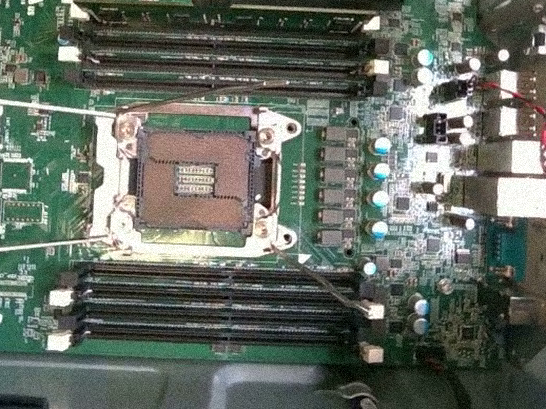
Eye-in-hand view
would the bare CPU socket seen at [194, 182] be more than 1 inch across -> Yes.
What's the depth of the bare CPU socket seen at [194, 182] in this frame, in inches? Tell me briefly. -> 8 inches from the camera.
